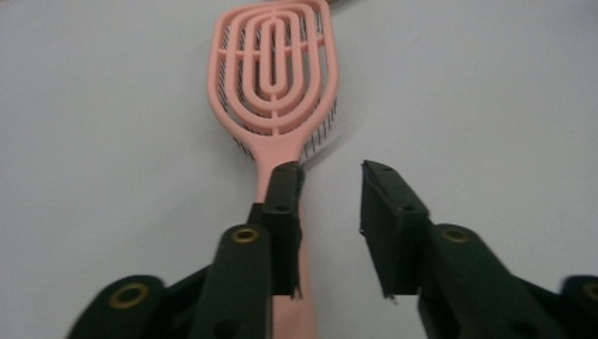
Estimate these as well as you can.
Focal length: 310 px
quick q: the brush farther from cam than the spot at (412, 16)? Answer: no
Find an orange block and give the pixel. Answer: No orange block in view, so I can't say.
